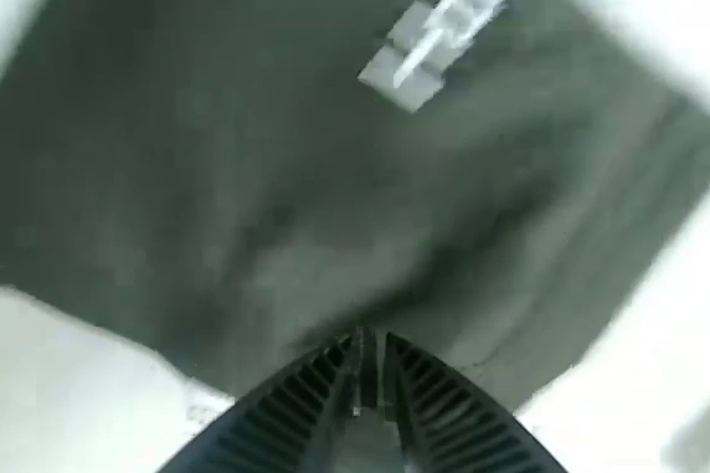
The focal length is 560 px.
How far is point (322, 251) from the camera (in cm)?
17.0
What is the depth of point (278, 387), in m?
0.109
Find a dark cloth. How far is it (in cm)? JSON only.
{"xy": [370, 193], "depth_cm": 16.5}
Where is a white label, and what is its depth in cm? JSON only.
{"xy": [425, 50], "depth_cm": 15.5}
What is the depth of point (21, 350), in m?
0.168
